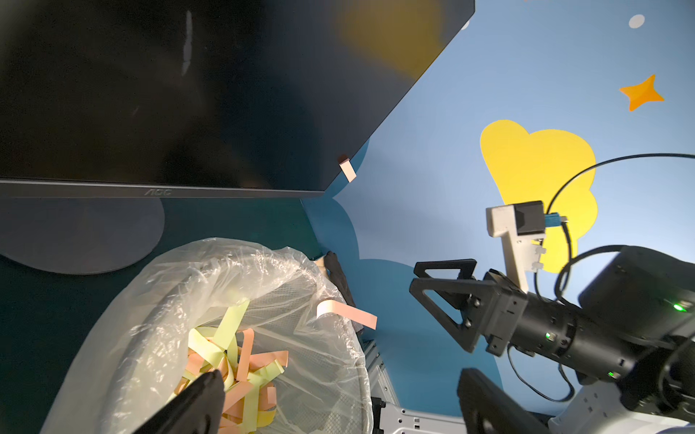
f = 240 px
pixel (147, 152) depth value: 7.9 in
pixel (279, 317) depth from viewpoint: 12.1 in
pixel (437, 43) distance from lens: 13.2 in
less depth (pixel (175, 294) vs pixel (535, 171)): Pixel (175, 294)
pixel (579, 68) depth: 19.2 in
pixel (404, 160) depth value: 26.5 in
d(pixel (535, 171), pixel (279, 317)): 24.0 in
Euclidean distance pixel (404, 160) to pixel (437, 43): 13.6 in
